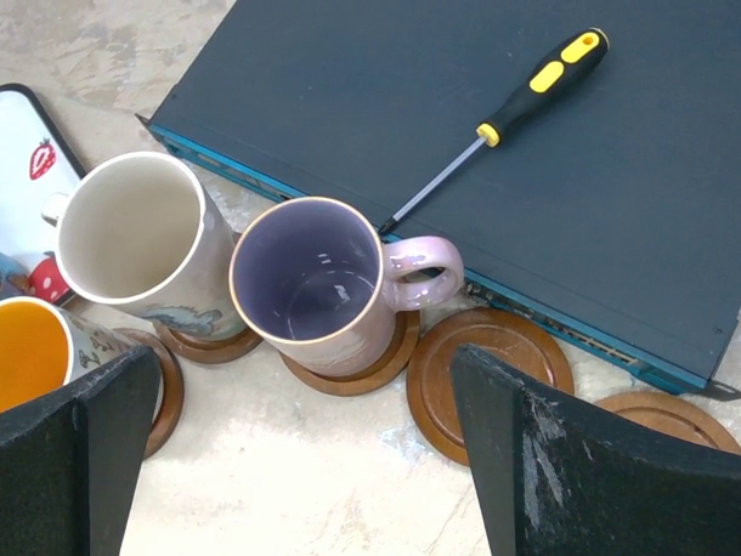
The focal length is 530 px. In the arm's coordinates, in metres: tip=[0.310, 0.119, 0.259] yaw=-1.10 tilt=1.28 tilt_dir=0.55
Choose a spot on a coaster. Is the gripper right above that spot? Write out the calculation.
Coaster: at (491, 328)
Going straight down, the gripper lands at: (393, 444)
Gap right in the picture ~ 0.073 m
Gap up in the picture ~ 0.076 m
Picture right, in the arm's axes = (cos(yaw), sin(yaw)) = (cos(-1.10), sin(-1.10)) = (0.454, -0.891)
Picture up, in the arm's axes = (-sin(yaw), cos(yaw)) = (0.891, 0.454)
Move = gap right * picture right + gap up * picture up = 0.073 * (0.454, -0.891) + 0.076 * (0.891, 0.454) = (0.101, -0.031) m
New position = tip + move = (0.310, 0.119) + (0.101, -0.031) = (0.411, 0.088) m
Distance to move = sqrt(0.101**2 + (-0.031)**2) = 0.106 m
Lined up (within 0.02 m)? 0.106 >= 0.02, so no
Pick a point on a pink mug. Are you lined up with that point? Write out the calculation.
Pink mug: at (320, 290)
Going straight down, the gripper lands at: (393, 444)
Gap right in the picture ~ -0.045 m
Gap up in the picture ~ 0.109 m
Picture right, in the arm's axes = (cos(yaw), sin(yaw)) = (cos(-1.10), sin(-1.10)) = (0.454, -0.891)
Picture up, in the arm's axes = (-sin(yaw), cos(yaw)) = (0.891, 0.454)
Move = gap right * picture right + gap up * picture up = -0.045 * (0.454, -0.891) + 0.109 * (0.891, 0.454) = (0.077, 0.090) m
New position = tip + move = (0.310, 0.119) + (0.077, 0.090) = (0.387, 0.209) m
Distance to move = sqrt(0.077**2 + 0.090**2) = 0.118 m
Lined up (within 0.02 m)? 0.118 >= 0.02, so no
